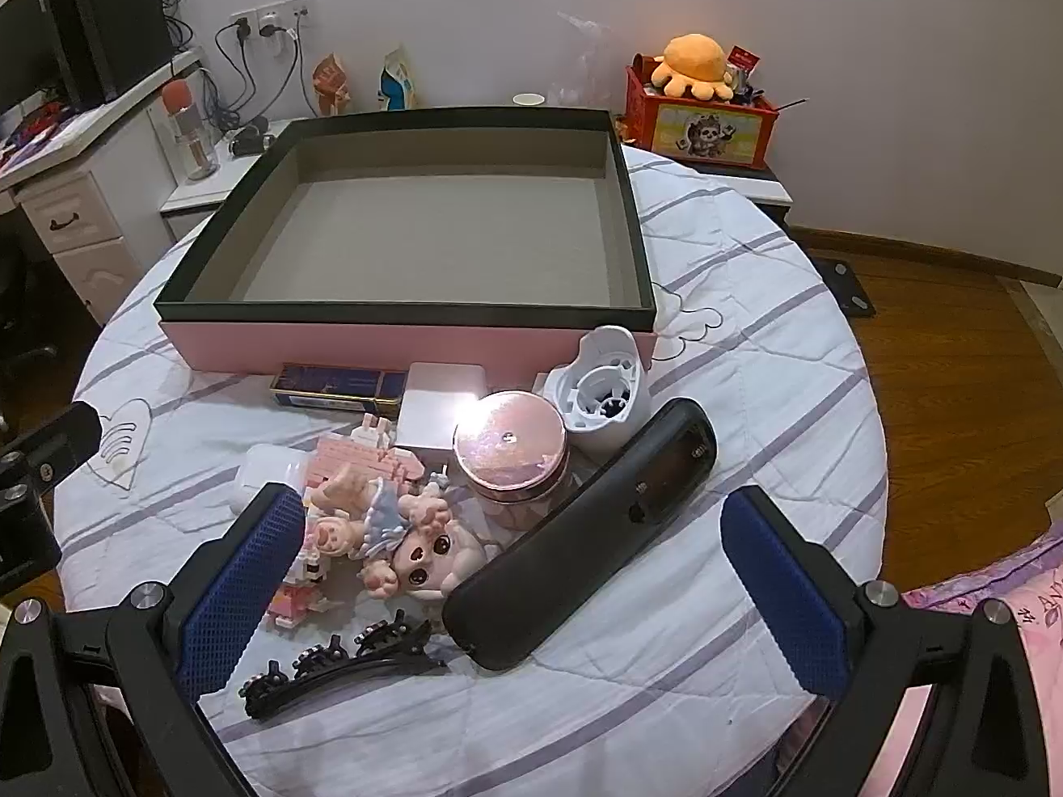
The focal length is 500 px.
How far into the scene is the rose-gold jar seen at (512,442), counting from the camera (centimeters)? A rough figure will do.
19
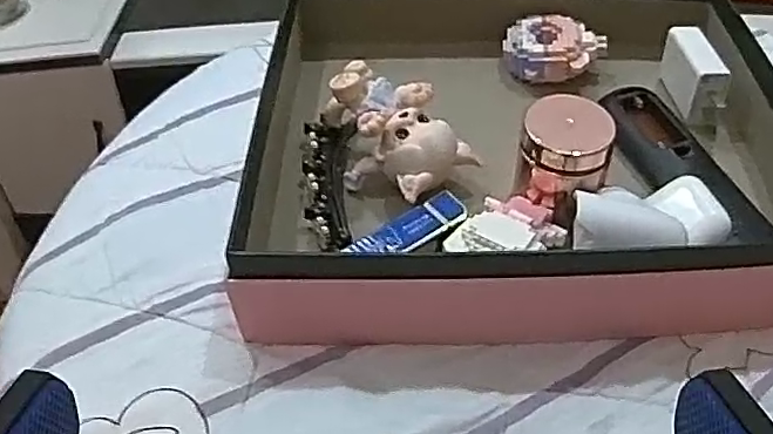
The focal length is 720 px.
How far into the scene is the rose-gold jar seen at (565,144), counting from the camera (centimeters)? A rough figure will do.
32
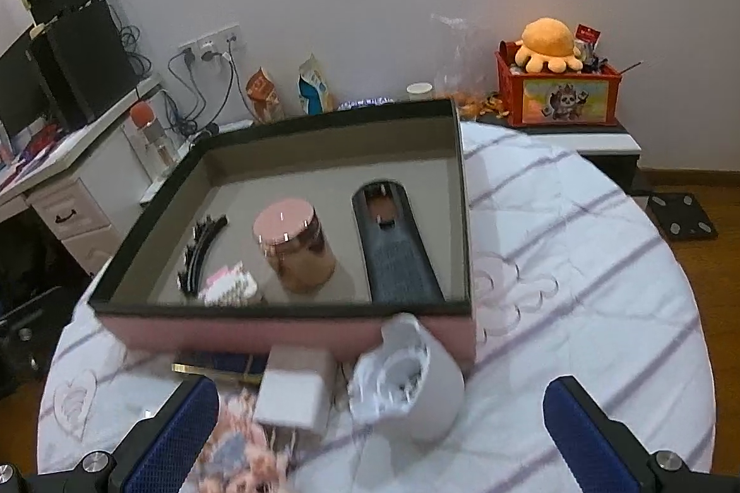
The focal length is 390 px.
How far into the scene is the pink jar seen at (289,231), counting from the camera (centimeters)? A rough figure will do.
25
